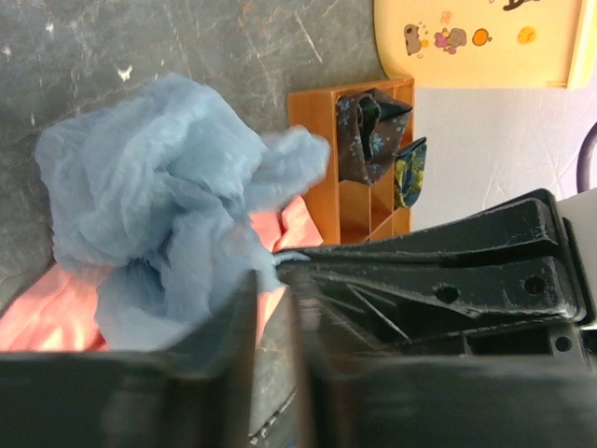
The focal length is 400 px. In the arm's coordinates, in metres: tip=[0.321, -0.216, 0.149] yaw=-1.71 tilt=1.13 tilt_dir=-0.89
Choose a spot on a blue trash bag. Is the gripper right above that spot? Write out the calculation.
Blue trash bag: pixel (159, 170)
Spot straight below the gripper: (71, 237)
Offset right in the picture ≈ -0.011 m (as if seen from straight overhead; perspective puts the point's pixel right of the landing spot)
Offset up in the picture ≈ 0.038 m
Picture right, in the arm's axes = (cos(yaw), sin(yaw)) = (cos(-1.71), sin(-1.71)) = (-0.139, -0.990)
Picture up, in the arm's axes = (-sin(yaw), cos(yaw)) = (0.990, -0.139)
Move = offset right * picture right + offset up * picture up = -0.011 * (-0.139, -0.990) + 0.038 * (0.990, -0.139) = (0.039, 0.006) m
Target = tip + move = (0.321, -0.216) + (0.039, 0.006) = (0.360, -0.210) m
Length of the move = sqrt(0.039^2 + 0.006^2) = 0.039 m
Lined up (within 0.02 m)? 0.039 >= 0.02, so no
